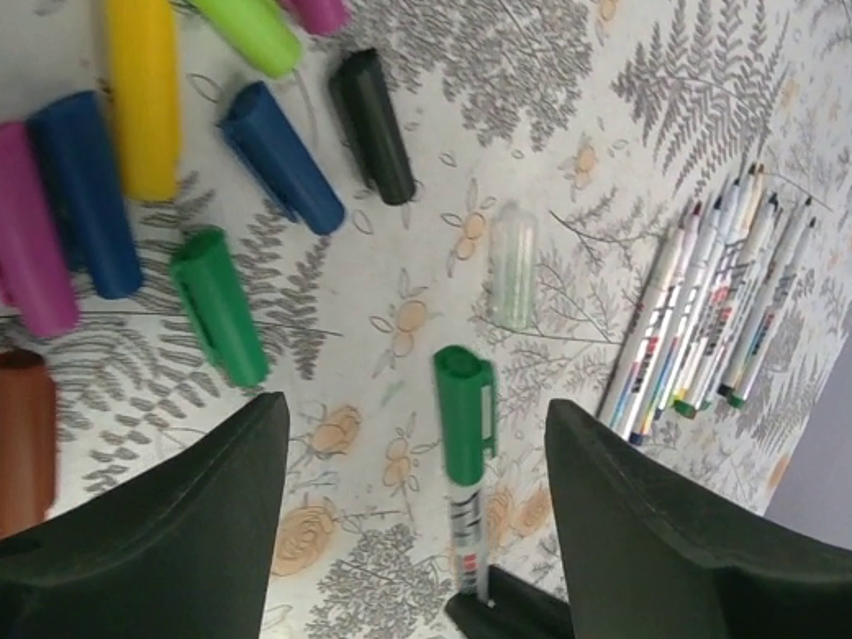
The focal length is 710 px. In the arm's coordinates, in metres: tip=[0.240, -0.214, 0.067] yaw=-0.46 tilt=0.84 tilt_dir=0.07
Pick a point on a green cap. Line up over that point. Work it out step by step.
Green cap: at (464, 372)
Where the gripper would land: (264, 315)
Offset right in the picture: about 0.015 m
Offset up in the picture: about 0.003 m
Picture right, in the arm's axes = (cos(yaw), sin(yaw)) = (cos(-0.46), sin(-0.46)) = (0.896, -0.444)
Picture up, in the arm's axes = (-sin(yaw), cos(yaw)) = (0.444, 0.896)
Move = offset right * picture right + offset up * picture up = 0.015 * (0.896, -0.444) + 0.003 * (0.444, 0.896) = (0.015, -0.004) m
Target = tip + move = (0.240, -0.214) + (0.015, -0.004) = (0.255, -0.218) m
Distance to move = sqrt(0.015^2 + (-0.004)^2) = 0.016 m
Already lined up (within 0.02 m)? 0.016 < 0.02, so yes
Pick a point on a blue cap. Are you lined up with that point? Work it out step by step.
Blue cap: at (261, 138)
Where the gripper would land: (264, 315)
Offset right in the picture: about -0.001 m
Offset up in the picture: about 0.050 m
Picture right, in the arm's axes = (cos(yaw), sin(yaw)) = (cos(-0.46), sin(-0.46)) = (0.896, -0.444)
Picture up, in the arm's axes = (-sin(yaw), cos(yaw)) = (0.444, 0.896)
Move = offset right * picture right + offset up * picture up = -0.001 * (0.896, -0.444) + 0.050 * (0.444, 0.896) = (0.021, 0.045) m
Target = tip + move = (0.240, -0.214) + (0.021, 0.045) = (0.261, -0.169) m
Distance to move = sqrt(0.021^2 + 0.045^2) = 0.050 m
Lined up (within 0.02 m)? 0.050 >= 0.02, so no
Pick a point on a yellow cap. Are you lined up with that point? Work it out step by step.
Yellow cap: at (140, 15)
Where the gripper would land: (264, 315)
Offset right in the picture: about -0.024 m
Offset up in the picture: about 0.076 m
Picture right, in the arm's axes = (cos(yaw), sin(yaw)) = (cos(-0.46), sin(-0.46)) = (0.896, -0.444)
Picture up, in the arm's axes = (-sin(yaw), cos(yaw)) = (0.444, 0.896)
Move = offset right * picture right + offset up * picture up = -0.024 * (0.896, -0.444) + 0.076 * (0.444, 0.896) = (0.012, 0.079) m
Target = tip + move = (0.240, -0.214) + (0.012, 0.079) = (0.252, -0.135) m
Distance to move = sqrt(0.012^2 + 0.079^2) = 0.080 m
Lined up (within 0.02 m)? 0.080 >= 0.02, so no
